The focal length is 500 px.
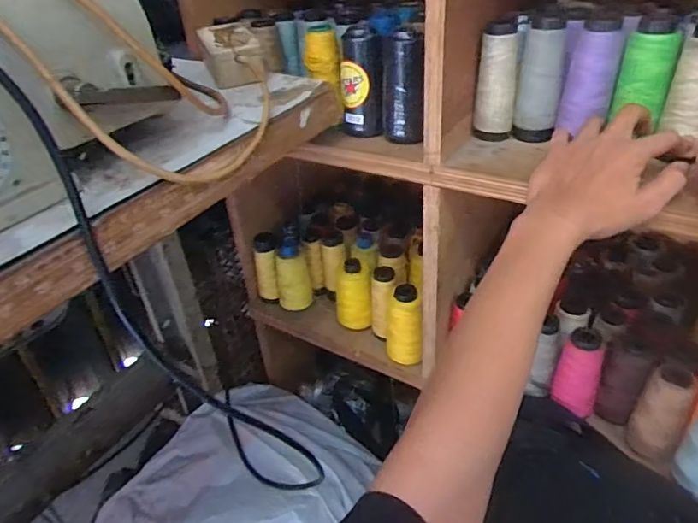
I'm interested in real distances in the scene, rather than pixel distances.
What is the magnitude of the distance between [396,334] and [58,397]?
84.1 centimetres

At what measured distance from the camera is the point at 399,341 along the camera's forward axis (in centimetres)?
66.4

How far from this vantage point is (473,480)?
0.300 m

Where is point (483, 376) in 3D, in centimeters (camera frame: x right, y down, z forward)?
(8.6, 7.3, 31.9)

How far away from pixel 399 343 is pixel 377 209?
32.6 cm

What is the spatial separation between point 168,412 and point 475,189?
0.786 meters

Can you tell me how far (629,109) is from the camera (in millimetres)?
429

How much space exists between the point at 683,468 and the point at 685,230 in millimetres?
277

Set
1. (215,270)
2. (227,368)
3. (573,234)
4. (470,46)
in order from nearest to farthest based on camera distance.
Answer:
(573,234)
(470,46)
(215,270)
(227,368)

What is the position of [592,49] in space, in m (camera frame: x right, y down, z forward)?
(0.224, -0.195, 0.462)

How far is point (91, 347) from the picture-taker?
3.590 ft

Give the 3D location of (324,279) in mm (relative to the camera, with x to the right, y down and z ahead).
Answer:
(-40, 29, 820)

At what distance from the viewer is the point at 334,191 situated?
0.899 metres

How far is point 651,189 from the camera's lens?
0.395 meters

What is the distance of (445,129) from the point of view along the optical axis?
0.481 metres

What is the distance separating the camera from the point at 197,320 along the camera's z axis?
0.819 meters

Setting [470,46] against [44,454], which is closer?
[470,46]

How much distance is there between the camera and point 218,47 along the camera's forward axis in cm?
52.4

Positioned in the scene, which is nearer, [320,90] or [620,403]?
[320,90]

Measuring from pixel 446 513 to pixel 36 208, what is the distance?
33.3 cm

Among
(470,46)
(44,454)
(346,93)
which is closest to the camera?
(470,46)

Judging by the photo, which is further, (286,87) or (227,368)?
(227,368)

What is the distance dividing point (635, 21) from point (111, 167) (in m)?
0.472
